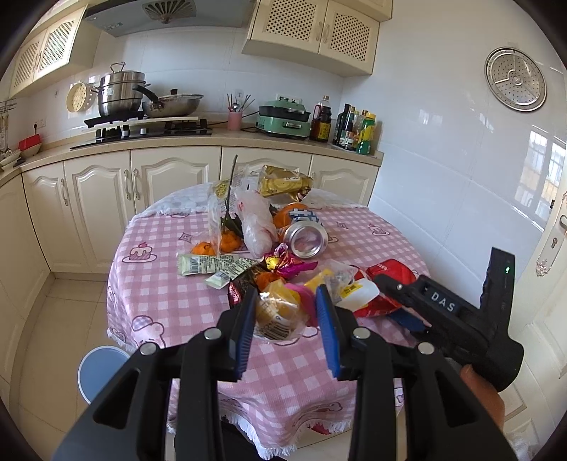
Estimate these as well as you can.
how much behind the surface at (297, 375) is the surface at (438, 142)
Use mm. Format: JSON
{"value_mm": 539}
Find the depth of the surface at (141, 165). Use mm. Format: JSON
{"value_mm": 744}
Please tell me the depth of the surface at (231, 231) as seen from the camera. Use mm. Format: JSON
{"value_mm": 325}
